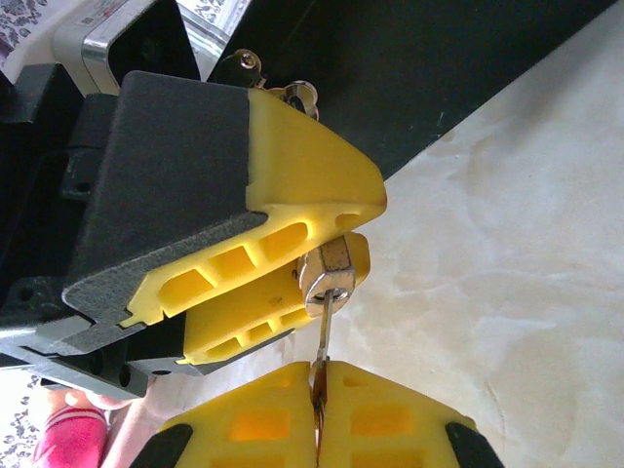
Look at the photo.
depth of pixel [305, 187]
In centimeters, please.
~7.9 centimetres
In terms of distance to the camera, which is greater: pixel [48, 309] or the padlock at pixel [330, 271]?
The padlock at pixel [330, 271]
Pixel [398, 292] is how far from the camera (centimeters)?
~14.1 centimetres
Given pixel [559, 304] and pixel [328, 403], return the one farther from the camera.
Pixel [559, 304]
